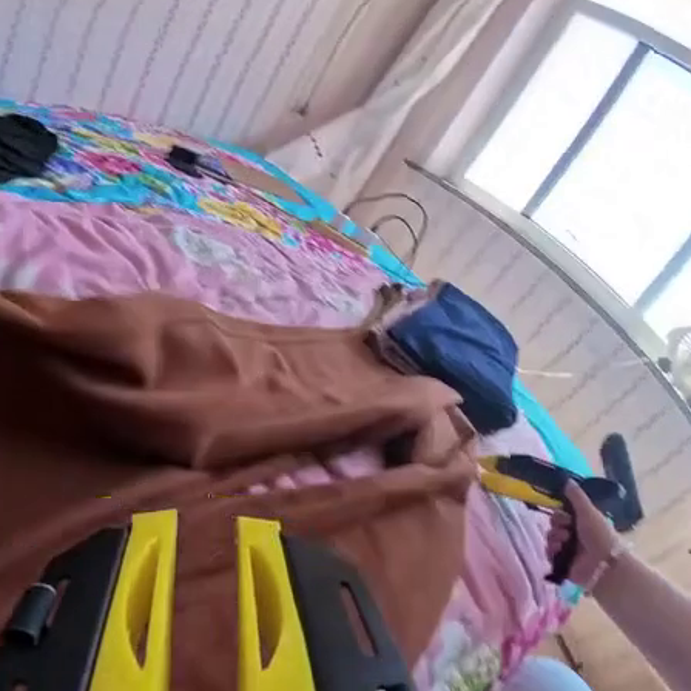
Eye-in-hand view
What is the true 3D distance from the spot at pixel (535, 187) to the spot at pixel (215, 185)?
Estimated: 161.4 centimetres.
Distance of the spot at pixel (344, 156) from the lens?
The spot at pixel (344, 156) sits about 227.2 centimetres away.
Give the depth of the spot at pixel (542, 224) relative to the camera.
About 210.9 centimetres.
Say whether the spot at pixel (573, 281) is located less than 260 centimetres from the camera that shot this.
yes
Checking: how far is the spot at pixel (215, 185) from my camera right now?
That's 121.9 centimetres.
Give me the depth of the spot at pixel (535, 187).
Estimated at 213.1 centimetres.
